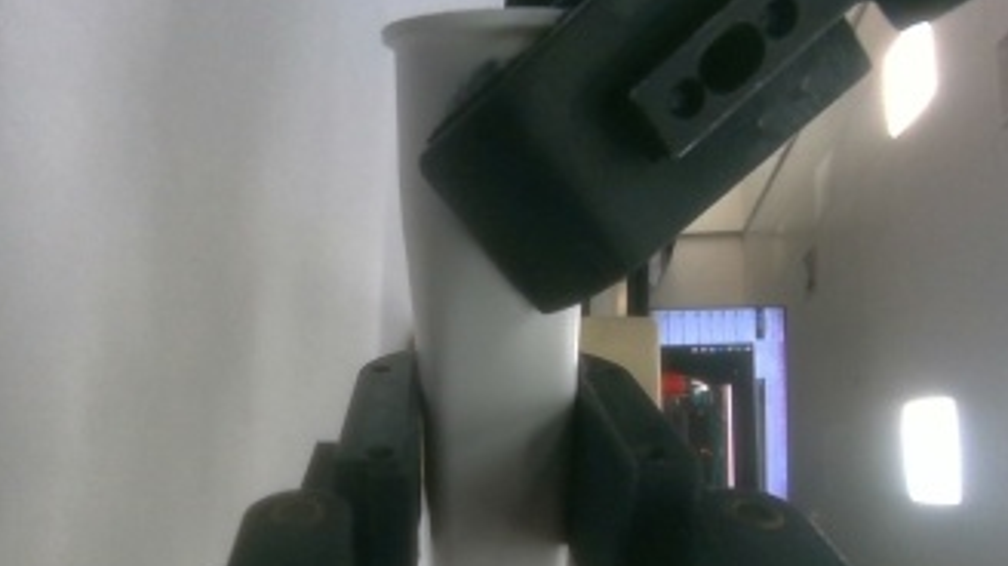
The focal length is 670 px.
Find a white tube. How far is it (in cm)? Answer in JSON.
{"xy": [496, 349], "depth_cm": 8.2}
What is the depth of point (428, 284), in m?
0.081
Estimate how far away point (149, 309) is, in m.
0.142
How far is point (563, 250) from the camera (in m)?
0.062
